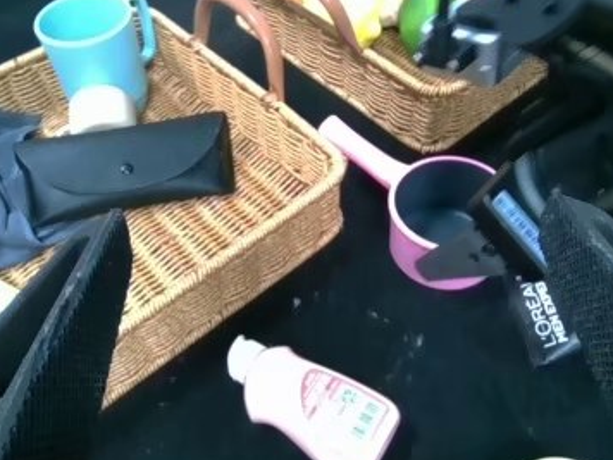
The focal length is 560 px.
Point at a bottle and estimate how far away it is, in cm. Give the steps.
Location: (338, 419)
Edges: (228, 367), (385, 450)
Size in the image = sqrt((385 - 228)^2 + (450 - 367)^2) = 178 px
Physical size ≈ 11.0 cm
Distance from the camera = focal length * physical size / size in the image = 560 * 11.0 / 178 = 34.6 cm
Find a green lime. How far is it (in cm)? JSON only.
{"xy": [414, 6], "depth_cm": 51.2}
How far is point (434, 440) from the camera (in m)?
0.34
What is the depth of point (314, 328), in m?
0.39
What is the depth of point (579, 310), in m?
0.10
